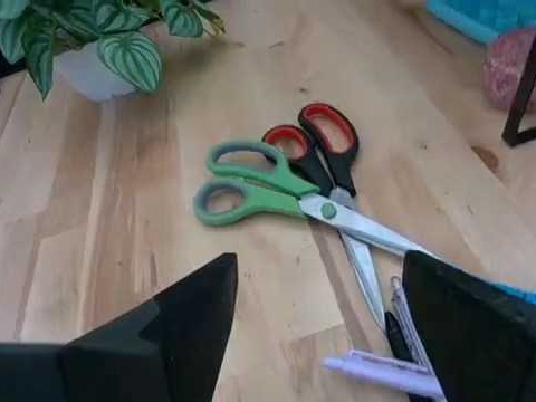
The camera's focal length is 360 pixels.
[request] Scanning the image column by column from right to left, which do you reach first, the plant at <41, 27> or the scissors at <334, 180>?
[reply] The scissors
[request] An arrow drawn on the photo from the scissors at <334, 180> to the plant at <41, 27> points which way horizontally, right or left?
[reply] Left
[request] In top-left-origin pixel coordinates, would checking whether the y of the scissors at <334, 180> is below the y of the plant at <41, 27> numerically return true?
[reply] No
